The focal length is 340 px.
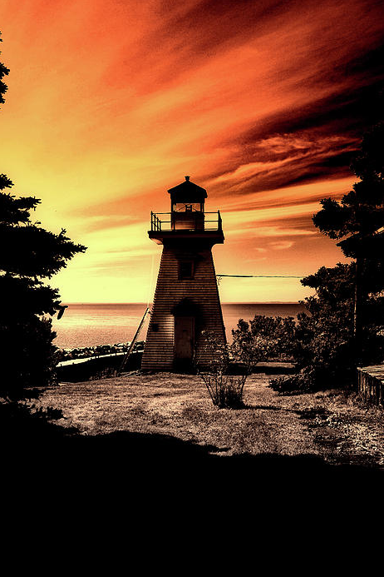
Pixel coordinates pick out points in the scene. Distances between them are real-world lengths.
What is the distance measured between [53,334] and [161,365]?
645 inches

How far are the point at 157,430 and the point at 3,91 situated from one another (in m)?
9.02

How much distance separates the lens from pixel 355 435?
8.44 metres

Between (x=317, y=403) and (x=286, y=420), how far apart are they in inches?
99.9

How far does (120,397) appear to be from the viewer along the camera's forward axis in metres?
15.0

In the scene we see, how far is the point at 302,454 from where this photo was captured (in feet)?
23.9

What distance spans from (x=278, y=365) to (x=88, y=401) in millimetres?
17788

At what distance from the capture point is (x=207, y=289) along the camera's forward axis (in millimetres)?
24532

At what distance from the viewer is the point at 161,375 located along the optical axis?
2244 cm

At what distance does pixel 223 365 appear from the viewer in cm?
1375

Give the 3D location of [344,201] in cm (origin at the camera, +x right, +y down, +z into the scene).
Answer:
(716, -403, 1646)

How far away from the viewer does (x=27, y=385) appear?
23.6 feet

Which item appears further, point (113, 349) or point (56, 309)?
point (113, 349)

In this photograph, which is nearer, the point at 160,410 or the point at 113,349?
the point at 160,410

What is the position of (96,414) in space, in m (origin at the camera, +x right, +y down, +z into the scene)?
(-3.40, 4.43, 11.71)

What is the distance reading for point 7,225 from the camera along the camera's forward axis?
748cm

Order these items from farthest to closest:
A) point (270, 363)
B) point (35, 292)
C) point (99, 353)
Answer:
point (99, 353) → point (270, 363) → point (35, 292)

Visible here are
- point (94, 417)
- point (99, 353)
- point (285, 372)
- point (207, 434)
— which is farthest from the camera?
point (99, 353)

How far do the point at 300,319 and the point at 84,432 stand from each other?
11736mm

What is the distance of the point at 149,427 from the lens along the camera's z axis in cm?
983

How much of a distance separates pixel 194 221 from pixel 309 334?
12561 mm

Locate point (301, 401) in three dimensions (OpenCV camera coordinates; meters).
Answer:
(4.26, 4.41, 12.96)
